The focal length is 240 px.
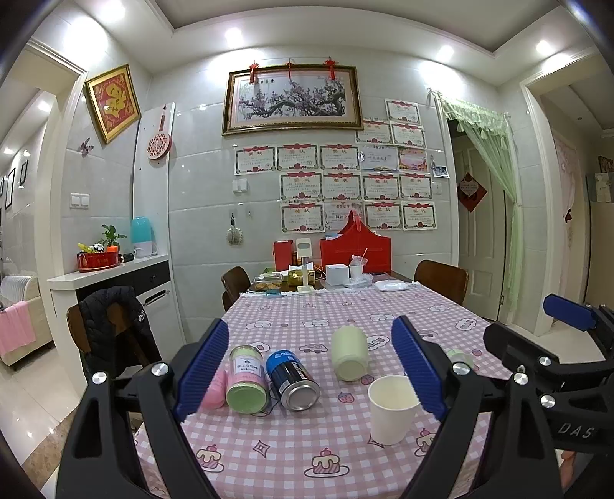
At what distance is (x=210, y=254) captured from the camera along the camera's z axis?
1.53m

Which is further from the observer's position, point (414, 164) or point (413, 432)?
point (414, 164)

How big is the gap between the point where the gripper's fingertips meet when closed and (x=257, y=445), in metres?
0.27

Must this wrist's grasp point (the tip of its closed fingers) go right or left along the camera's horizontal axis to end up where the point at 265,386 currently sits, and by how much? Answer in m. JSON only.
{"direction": "left", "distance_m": 0.069}

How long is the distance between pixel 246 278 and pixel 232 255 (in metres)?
0.28

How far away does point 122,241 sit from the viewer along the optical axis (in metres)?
1.24

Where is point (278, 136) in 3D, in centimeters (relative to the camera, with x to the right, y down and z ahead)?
(-20.6, -81.5, 144.7)

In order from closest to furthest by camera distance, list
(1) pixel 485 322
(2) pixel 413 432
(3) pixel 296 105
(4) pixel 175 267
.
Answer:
(2) pixel 413 432 → (1) pixel 485 322 → (3) pixel 296 105 → (4) pixel 175 267

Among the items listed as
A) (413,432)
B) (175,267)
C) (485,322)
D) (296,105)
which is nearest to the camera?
(413,432)

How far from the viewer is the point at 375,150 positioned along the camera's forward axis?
147.7cm

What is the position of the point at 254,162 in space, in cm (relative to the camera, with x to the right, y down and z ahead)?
(-36.5, -62.7, 146.6)

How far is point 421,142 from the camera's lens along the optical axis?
1.48 meters

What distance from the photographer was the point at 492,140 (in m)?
1.45

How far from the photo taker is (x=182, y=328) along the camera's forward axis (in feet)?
5.19

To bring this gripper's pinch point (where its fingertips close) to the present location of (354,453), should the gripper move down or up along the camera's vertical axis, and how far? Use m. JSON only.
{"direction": "down", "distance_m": 0.227}

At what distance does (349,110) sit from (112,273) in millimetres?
1779

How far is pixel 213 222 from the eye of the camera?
1.50m

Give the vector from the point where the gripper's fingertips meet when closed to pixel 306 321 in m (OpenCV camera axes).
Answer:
(-0.007, 0.164, 0.585)

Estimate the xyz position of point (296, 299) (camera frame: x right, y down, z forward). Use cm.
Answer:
(-4.9, 17.1, 92.7)

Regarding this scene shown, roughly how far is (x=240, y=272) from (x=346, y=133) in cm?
114.8

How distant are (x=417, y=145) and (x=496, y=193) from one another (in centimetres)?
114.0

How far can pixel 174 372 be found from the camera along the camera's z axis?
70 mm

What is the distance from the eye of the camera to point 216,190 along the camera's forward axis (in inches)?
58.19

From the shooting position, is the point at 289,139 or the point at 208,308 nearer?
the point at 289,139

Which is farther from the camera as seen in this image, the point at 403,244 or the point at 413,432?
the point at 403,244

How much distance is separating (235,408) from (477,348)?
535 millimetres

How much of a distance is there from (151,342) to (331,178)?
142.7 cm
